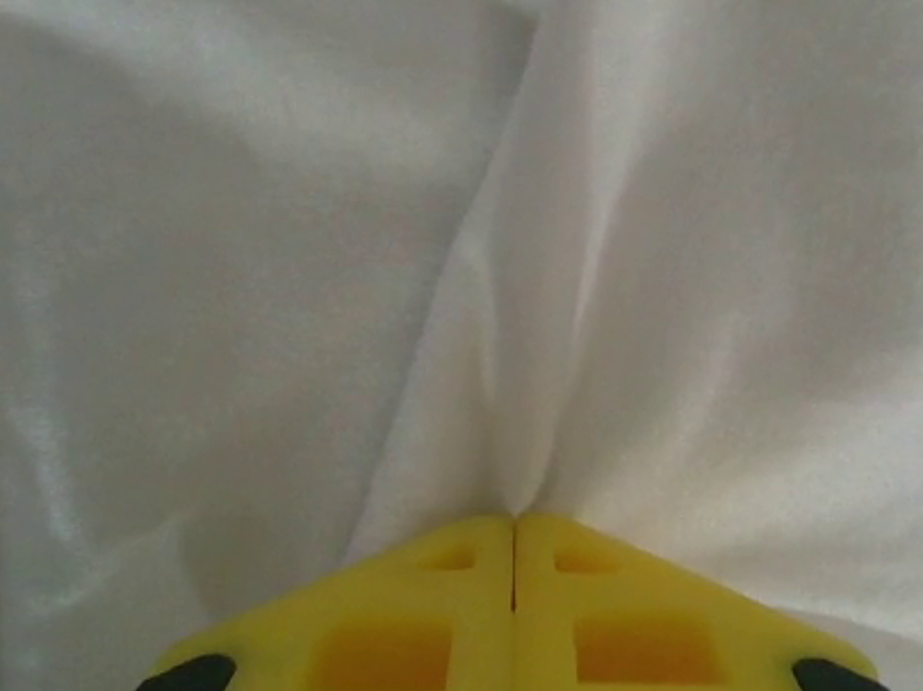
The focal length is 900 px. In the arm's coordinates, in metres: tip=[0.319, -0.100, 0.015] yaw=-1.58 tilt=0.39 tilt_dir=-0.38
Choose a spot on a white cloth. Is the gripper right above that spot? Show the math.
White cloth: pixel (384, 110)
Going straight down, the gripper lands at: (509, 563)
Gap right in the image ≈ -0.012 m
Gap up in the image ≈ 0.047 m
Image right, in the arm's axes = (cos(yaw), sin(yaw)) = (cos(-1.58), sin(-1.58)) = (-0.009, -1.000)
Image up, in the arm's axes = (-sin(yaw), cos(yaw)) = (1.000, -0.009)
Move = gap right · image right + gap up · image up = -0.012 · (-0.009, -1.000) + 0.047 · (1.000, -0.009) = (0.047, 0.012) m
Target = tip + move = (0.319, -0.100) + (0.047, 0.012) = (0.366, -0.088) m
Length of the move = √(0.047² + 0.012²) = 0.049 m
Lined up (within 0.02 m)? 0.049 ≥ 0.02, so no
